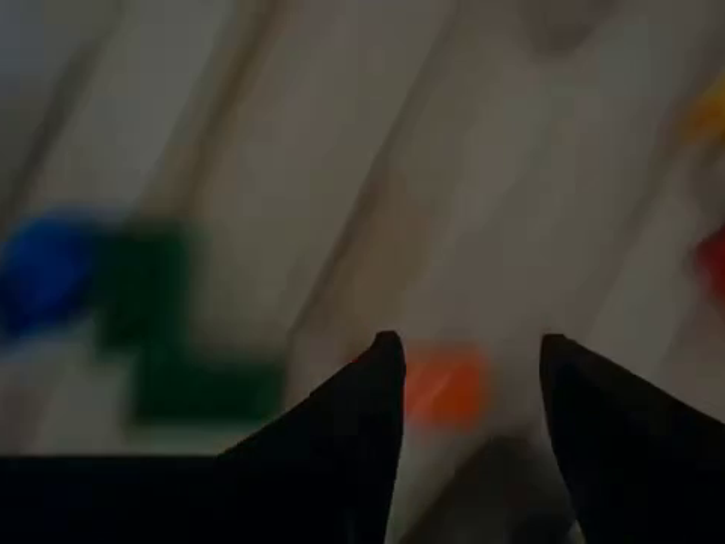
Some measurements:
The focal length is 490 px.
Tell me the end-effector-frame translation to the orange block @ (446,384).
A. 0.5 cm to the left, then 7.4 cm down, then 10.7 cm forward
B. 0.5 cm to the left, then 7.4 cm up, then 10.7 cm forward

A. 0.5 cm to the left, then 7.4 cm down, then 10.7 cm forward

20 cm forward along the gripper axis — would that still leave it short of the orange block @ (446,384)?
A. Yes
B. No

B. No

